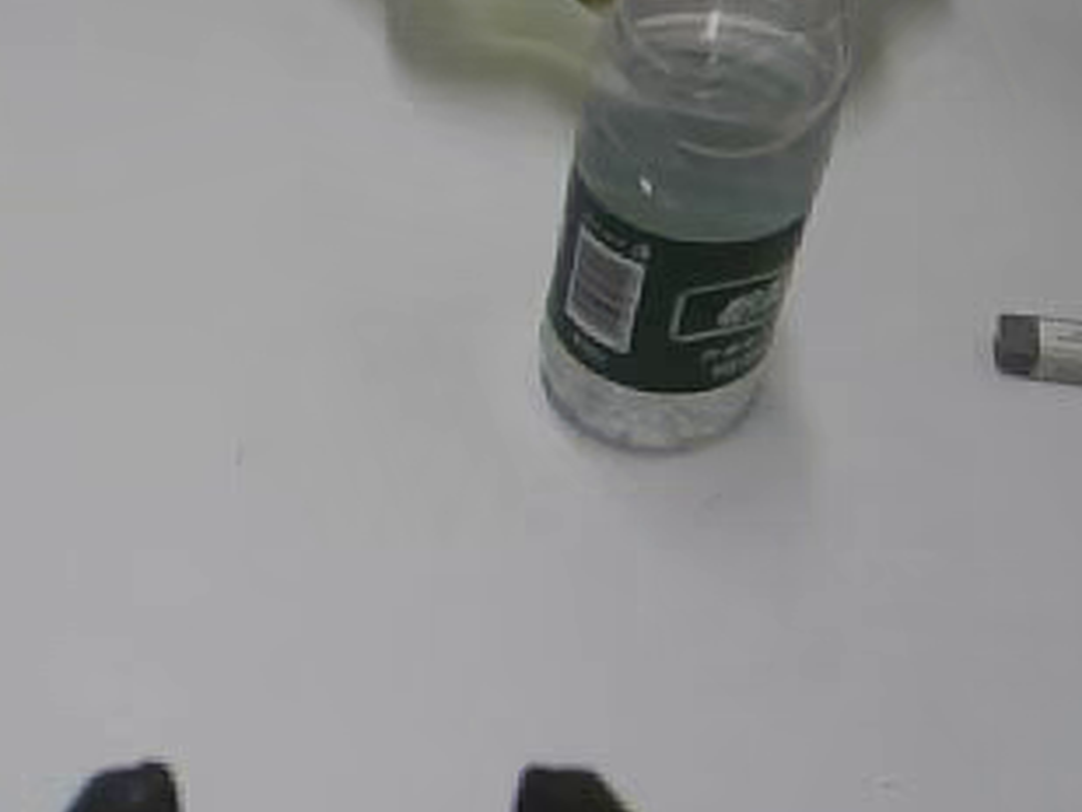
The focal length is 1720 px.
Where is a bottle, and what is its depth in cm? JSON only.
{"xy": [709, 117], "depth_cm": 37.8}
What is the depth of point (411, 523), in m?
0.439
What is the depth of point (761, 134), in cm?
38.1
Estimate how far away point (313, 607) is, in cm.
42.2
